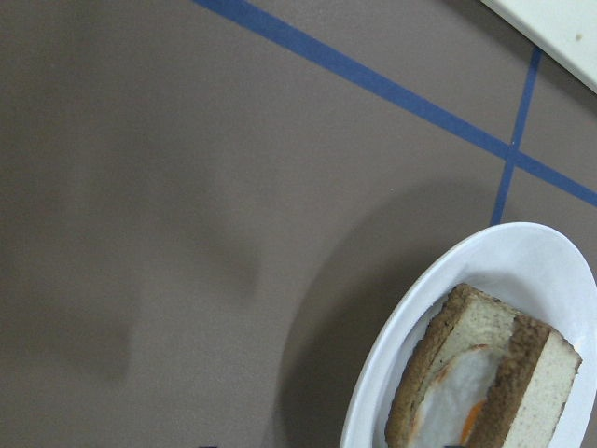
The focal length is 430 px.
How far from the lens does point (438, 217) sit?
0.796 ft

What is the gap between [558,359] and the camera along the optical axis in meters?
0.221

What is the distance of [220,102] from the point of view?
17.2 centimetres

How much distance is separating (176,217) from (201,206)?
0.034 ft

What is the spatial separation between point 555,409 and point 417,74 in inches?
7.75

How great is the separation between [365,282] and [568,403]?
196mm

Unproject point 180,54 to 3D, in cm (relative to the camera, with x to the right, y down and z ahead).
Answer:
(-4.4, -6.4, 16.2)

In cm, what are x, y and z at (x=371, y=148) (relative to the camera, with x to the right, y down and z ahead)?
(3.6, -3.8, 21.2)

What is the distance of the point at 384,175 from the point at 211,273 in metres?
0.100

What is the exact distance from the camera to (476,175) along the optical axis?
25.5 centimetres

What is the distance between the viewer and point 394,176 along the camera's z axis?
0.222 m

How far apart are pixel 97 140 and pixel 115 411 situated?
10.2 centimetres

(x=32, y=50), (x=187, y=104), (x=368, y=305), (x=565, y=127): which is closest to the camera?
(x=32, y=50)

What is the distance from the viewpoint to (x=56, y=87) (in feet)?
0.469

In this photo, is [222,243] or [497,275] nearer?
[222,243]

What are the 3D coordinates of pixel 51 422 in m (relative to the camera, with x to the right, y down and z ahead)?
(-0.089, 0.070, 0.155)

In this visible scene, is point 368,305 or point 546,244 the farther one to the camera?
point 546,244

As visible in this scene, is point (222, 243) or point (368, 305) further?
point (368, 305)

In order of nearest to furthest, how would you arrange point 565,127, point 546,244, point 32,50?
point 32,50 < point 546,244 < point 565,127

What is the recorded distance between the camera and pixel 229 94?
0.173 metres

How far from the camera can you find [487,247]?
0.729ft

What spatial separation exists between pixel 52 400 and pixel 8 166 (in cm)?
8.3

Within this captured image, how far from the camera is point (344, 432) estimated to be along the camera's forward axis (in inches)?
7.17
